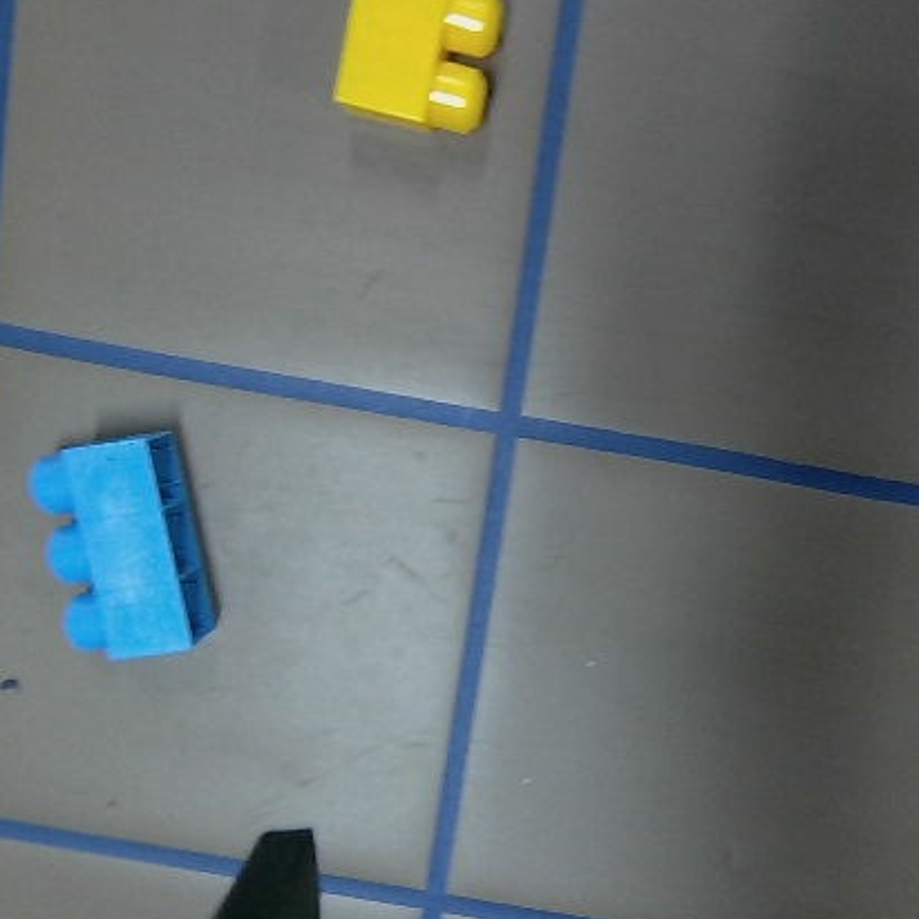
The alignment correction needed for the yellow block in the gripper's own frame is 7 cm left and 21 cm up.
